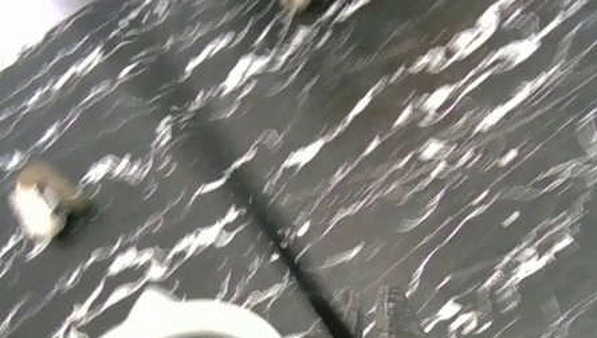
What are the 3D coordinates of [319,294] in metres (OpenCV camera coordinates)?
(0.015, 0.083, 0.384)

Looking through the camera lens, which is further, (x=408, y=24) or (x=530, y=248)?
(x=408, y=24)

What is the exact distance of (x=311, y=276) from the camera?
0.394 m

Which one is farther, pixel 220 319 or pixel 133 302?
pixel 133 302

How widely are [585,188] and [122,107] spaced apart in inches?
16.42

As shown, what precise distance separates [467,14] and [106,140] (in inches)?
13.23

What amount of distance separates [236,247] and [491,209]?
185mm

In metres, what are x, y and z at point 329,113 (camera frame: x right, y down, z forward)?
(0.027, -0.044, 0.476)

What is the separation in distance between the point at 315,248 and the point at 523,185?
14.9 cm

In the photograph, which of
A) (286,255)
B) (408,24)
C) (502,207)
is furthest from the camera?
(408,24)

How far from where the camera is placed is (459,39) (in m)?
0.470

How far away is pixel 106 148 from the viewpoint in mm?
554

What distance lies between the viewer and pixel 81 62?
2.129ft

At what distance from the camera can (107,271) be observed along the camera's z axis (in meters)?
0.469

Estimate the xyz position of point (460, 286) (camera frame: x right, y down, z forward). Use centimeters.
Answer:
(10.1, 7.3, 34.8)

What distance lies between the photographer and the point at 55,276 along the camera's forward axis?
0.486 m

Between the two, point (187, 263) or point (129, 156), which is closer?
point (187, 263)

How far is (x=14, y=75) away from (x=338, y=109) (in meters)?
0.390

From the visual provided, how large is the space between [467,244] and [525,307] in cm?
5.7

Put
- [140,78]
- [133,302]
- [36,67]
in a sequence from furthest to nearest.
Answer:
[36,67], [140,78], [133,302]

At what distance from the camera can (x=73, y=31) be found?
69.1 centimetres

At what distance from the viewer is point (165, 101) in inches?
22.12

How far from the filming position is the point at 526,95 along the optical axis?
16.21 inches
